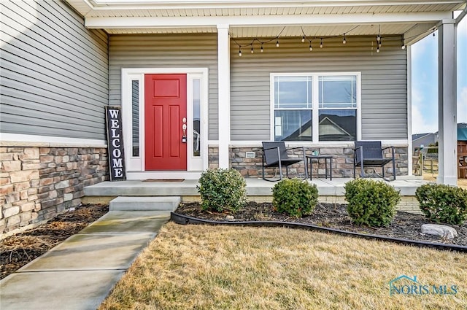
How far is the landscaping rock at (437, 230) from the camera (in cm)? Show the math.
Endpoints: (421, 226), (457, 234)
Actual size: about 40.2 cm
Size in pixels = sqrt((457 - 421)^2 + (234 - 226)^2) = 37 px
Focal length: about 280 px
Depth = focal length * actual size / size in pixels = 280 * 40.2 / 37 = 304.2 cm
